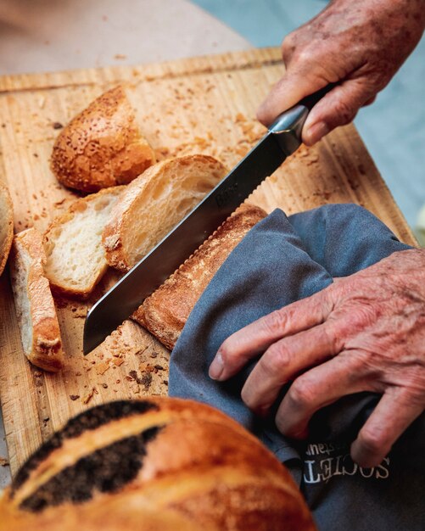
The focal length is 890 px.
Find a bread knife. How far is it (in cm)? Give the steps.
Pixel: (198, 223)
Endpoints: (83, 350), (330, 86)
Span in the image = sqrt((330 - 83)^2 + (350 - 86)^2) = 362 px
True span ≈ 23.5 cm
Distance from the camera = focal length * true span / span in the image = 890 * 23.5 / 362 = 57.8 cm
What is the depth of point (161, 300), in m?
0.565
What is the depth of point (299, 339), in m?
0.491
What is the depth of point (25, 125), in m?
0.686
